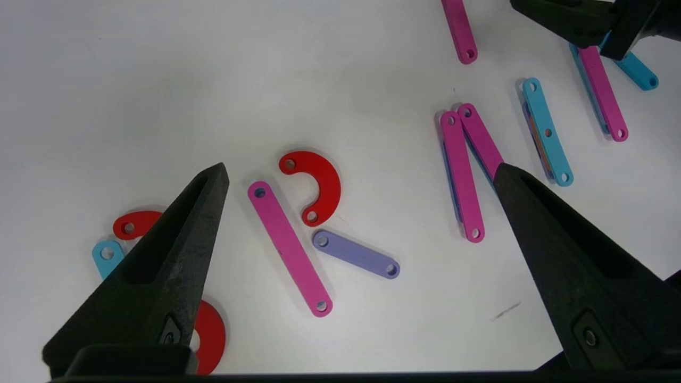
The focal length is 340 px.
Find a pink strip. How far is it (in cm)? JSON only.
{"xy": [289, 249], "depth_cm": 29.5}
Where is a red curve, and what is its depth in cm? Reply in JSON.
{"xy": [330, 186], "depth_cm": 30.7}
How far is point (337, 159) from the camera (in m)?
0.32
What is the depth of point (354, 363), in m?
0.32
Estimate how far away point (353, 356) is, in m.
0.32
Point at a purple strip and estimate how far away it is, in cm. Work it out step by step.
Position in the image: (355, 254)
Edge pixels: (312, 235), (399, 272)
Size in the image = √((399 − 312)² + (272 − 235)²) = 95 px
True size ≈ 9.0 cm
Depth = focal length × true size ÷ size in the image = 340 × 9.0 ÷ 95 = 32.2 cm
